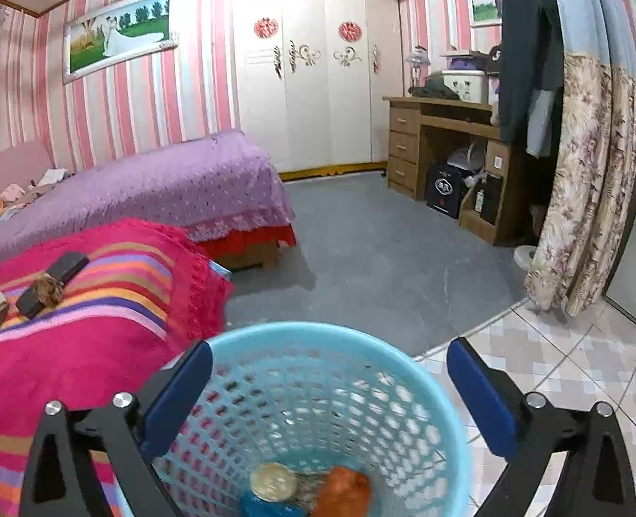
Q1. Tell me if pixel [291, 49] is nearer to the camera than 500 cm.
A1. yes

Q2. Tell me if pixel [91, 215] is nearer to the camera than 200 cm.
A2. yes

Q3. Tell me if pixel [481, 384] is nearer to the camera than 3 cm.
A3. no

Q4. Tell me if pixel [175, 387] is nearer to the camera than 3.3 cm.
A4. no

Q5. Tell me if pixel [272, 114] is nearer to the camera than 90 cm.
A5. no

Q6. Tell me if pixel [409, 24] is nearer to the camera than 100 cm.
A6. no

